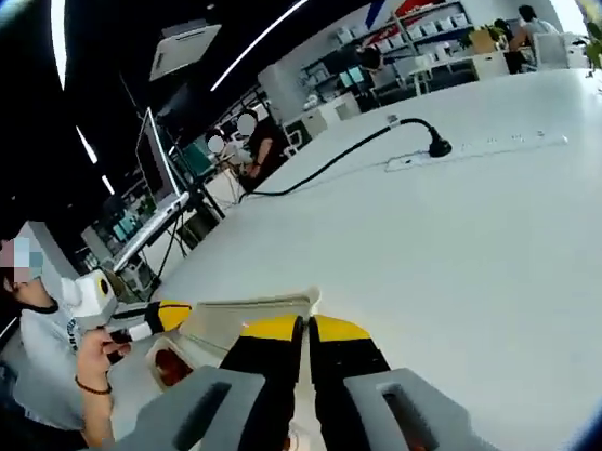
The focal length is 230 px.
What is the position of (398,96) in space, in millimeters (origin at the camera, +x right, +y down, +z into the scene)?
(1634, -2134, 3116)

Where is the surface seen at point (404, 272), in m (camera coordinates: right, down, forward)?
(0.083, 0.038, 0.169)

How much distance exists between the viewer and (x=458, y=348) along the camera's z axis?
95 mm

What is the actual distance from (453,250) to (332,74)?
3883 mm

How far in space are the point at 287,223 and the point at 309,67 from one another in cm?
527.3

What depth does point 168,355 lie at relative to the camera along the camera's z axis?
20.4cm

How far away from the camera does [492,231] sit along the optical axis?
137 mm

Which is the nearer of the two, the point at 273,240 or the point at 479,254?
the point at 479,254

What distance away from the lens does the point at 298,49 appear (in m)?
4.112

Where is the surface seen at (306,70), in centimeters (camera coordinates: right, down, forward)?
(11.8, -349.9, 432.0)

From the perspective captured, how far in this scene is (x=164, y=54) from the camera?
1890 mm

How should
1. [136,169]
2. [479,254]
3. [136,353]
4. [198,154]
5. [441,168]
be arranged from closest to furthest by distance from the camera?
1. [479,254]
2. [441,168]
3. [136,353]
4. [198,154]
5. [136,169]

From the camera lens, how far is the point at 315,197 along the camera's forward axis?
0.389 meters

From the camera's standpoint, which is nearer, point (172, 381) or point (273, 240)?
point (172, 381)

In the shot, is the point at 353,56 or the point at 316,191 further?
the point at 353,56

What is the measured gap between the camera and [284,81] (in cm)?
459.0

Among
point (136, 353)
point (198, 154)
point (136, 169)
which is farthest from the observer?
point (136, 169)

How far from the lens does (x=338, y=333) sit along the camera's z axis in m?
0.087

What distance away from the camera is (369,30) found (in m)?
3.184

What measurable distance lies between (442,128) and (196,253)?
594 mm

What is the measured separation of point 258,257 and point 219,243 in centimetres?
18.5

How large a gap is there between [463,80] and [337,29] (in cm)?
292.1

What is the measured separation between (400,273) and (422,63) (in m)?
3.087
